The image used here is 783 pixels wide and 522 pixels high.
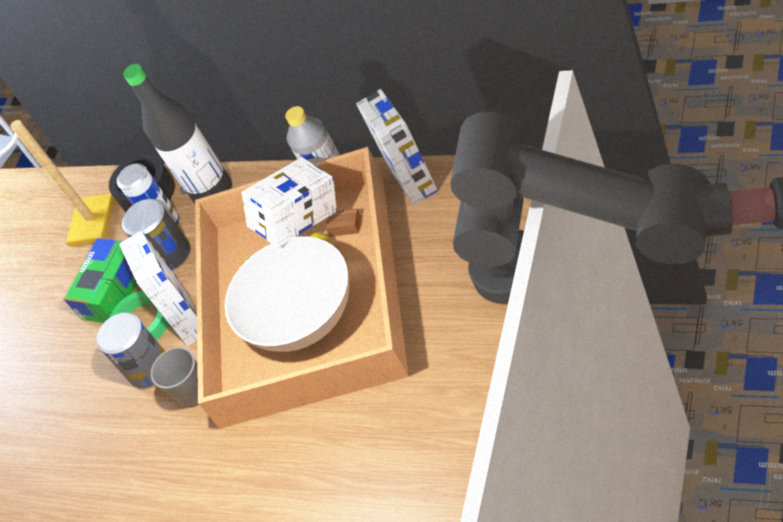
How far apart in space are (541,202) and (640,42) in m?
1.793

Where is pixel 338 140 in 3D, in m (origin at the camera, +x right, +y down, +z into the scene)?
(-0.106, -0.242, 2.890)

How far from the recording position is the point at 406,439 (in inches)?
80.03

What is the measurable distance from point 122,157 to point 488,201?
54.94 inches

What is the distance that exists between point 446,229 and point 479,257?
0.204m

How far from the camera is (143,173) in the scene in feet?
7.672

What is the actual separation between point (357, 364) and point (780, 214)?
2.053 feet

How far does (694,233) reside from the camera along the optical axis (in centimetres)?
181.6

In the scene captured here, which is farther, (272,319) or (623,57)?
(623,57)

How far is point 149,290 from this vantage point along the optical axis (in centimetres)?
215.5

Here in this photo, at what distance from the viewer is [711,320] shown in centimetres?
304.5

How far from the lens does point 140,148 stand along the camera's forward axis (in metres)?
3.073

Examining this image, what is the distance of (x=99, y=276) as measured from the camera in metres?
2.337

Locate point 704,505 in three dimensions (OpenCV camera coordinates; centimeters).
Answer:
(61.1, 47.7, 280.5)

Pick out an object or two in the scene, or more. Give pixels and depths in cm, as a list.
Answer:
- box [397,146]: 218.9 cm

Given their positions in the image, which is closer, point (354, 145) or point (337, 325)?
point (337, 325)

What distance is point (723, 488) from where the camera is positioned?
2.813m

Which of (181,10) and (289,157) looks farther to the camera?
(289,157)
